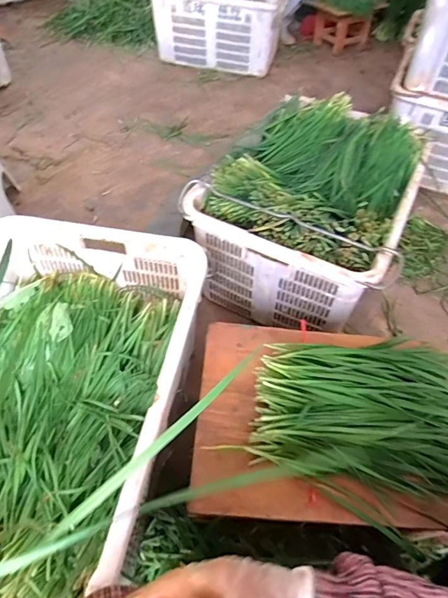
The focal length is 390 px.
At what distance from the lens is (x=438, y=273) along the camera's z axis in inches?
47.40

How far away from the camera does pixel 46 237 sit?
847mm

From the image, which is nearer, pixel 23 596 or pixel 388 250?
pixel 23 596

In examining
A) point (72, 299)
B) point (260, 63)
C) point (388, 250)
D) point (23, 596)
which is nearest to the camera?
point (23, 596)

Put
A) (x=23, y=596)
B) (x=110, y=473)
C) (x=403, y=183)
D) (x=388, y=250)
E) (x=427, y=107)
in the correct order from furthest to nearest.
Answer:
1. (x=427, y=107)
2. (x=403, y=183)
3. (x=388, y=250)
4. (x=110, y=473)
5. (x=23, y=596)

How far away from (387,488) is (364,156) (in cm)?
73.1

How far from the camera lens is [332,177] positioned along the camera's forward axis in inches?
37.95

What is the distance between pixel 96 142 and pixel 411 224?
1243mm

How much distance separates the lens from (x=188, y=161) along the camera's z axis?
4.951 ft

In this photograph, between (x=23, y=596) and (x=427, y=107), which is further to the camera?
(x=427, y=107)

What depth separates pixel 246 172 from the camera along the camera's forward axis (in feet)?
2.929

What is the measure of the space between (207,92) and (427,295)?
4.539ft

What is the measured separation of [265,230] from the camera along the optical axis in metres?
0.862

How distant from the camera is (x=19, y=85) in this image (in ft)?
5.997

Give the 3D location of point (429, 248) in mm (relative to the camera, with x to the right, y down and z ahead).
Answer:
(668, -163, 1247)

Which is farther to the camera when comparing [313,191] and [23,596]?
[313,191]

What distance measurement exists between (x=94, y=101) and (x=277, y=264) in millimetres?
1425

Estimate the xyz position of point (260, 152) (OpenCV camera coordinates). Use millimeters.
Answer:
(102, -404, 1065)

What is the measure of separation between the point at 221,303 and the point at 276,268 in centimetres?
28.8

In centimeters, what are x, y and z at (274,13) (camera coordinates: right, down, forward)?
(22.2, -125.9, 167.7)

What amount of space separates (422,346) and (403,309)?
401mm

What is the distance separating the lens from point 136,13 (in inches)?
85.62

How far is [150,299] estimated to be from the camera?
92.4 centimetres
